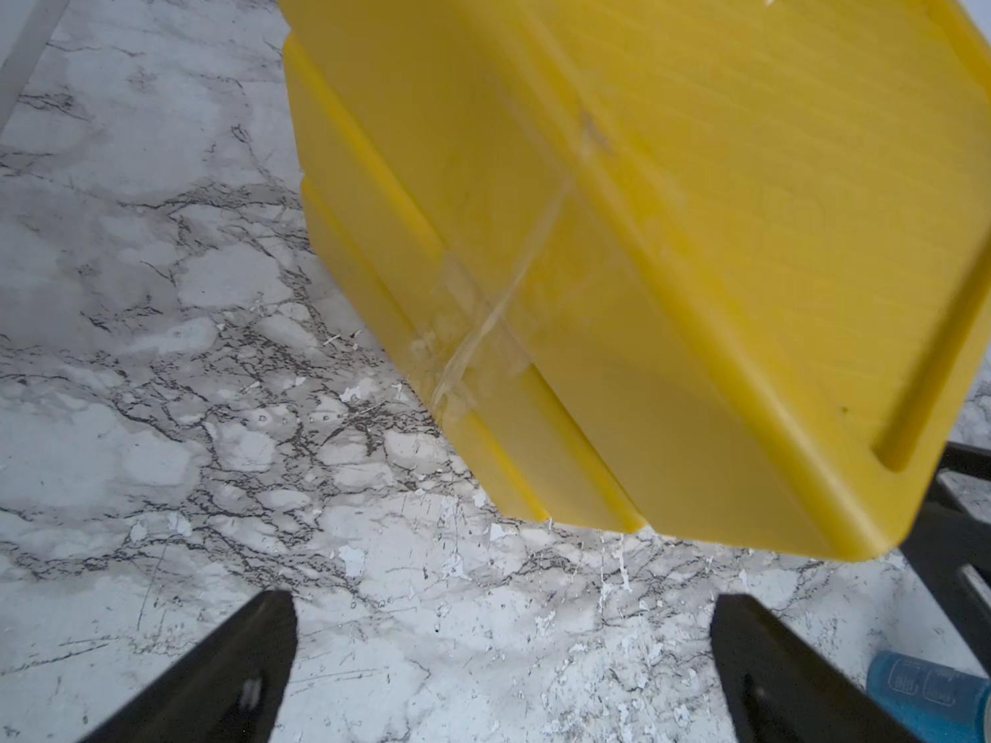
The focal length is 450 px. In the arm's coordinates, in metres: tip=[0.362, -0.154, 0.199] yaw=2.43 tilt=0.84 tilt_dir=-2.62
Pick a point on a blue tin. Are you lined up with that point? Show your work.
Blue tin: at (949, 705)
Spot straight below the gripper: (391, 552)
Offset right in the picture ≈ 0.377 m
Offset up in the picture ≈ -0.097 m
Picture right, in the arm's axes = (cos(yaw), sin(yaw)) = (cos(2.43), sin(2.43)) = (-0.757, 0.653)
Picture up, in the arm's axes = (-sin(yaw), cos(yaw)) = (-0.653, -0.757)
Move = offset right * picture right + offset up * picture up = 0.377 * (-0.757, 0.653) + (-0.097) * (-0.653, -0.757) = (-0.222, 0.320) m
New position = tip + move = (0.362, -0.154) + (-0.222, 0.320) = (0.140, 0.166) m
Distance to move = sqrt((-0.222)^2 + 0.320^2) = 0.389 m
Lined up (within 0.02 m)? 0.389 >= 0.02, so no
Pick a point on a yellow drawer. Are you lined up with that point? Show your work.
Yellow drawer: at (689, 189)
Spot straight below the gripper: (391, 552)
Offset right in the picture ≈ 0.026 m
Offset up in the picture ≈ 0.078 m
Picture right, in the arm's axes = (cos(yaw), sin(yaw)) = (cos(2.43), sin(2.43)) = (-0.757, 0.653)
Picture up, in the arm's axes = (-sin(yaw), cos(yaw)) = (-0.653, -0.757)
Move = offset right * picture right + offset up * picture up = 0.026 * (-0.757, 0.653) + 0.078 * (-0.653, -0.757) = (-0.071, -0.042) m
New position = tip + move = (0.362, -0.154) + (-0.071, -0.042) = (0.291, -0.196) m
Distance to move = sqrt((-0.071)^2 + (-0.042)^2) = 0.082 m
Lined up (within 0.02 m)? 0.082 >= 0.02, so no
